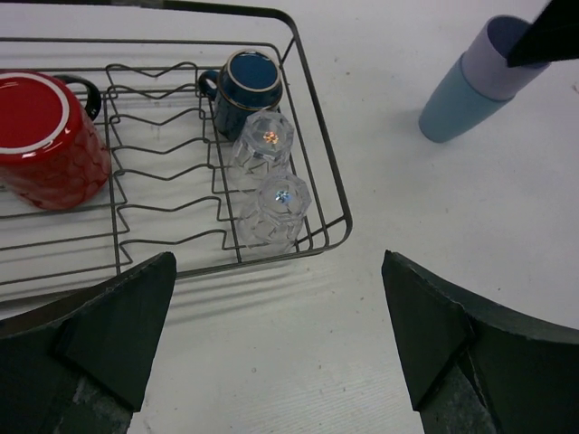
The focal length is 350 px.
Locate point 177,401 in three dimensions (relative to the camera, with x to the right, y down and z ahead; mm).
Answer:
(-103, 159, 306)

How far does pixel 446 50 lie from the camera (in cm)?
56.8

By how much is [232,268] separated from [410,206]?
23.1 cm

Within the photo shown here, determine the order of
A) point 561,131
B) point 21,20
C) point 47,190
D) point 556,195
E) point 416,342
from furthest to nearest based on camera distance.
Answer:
point 561,131 > point 556,195 > point 21,20 > point 47,190 > point 416,342

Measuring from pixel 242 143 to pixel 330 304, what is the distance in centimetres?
18.6

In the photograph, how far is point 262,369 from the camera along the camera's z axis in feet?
1.088

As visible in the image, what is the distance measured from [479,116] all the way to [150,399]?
454mm

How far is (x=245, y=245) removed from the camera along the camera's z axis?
13.94 inches

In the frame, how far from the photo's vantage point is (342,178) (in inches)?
16.85

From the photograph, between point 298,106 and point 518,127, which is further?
point 518,127

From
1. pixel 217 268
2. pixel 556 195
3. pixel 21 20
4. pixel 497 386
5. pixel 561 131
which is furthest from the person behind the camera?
pixel 561 131

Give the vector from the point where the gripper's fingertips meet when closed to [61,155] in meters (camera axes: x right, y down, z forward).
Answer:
(-0.166, -0.072, 0.113)

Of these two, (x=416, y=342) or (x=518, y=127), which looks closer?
(x=416, y=342)

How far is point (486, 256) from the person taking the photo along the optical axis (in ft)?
1.442

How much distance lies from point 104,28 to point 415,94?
0.421 meters

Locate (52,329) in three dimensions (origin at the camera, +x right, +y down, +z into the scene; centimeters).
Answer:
(-5.3, 2.4, 7.6)

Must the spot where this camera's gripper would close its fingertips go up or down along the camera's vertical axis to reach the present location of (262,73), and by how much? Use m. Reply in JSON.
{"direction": "up", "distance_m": 0.160}

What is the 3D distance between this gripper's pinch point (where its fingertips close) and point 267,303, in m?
0.215

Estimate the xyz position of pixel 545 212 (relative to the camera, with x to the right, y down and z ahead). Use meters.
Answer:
(0.352, -0.011, 0.492)

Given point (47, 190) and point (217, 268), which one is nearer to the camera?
point (47, 190)

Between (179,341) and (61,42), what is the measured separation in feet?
1.206

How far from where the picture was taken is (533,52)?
313mm

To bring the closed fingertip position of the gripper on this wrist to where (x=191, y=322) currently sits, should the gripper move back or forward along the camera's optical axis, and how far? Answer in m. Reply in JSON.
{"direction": "forward", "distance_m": 0.183}

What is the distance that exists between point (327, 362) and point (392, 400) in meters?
0.075

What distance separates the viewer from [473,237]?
0.445 m

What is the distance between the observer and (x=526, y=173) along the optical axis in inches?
20.10

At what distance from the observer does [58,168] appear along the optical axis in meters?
0.267
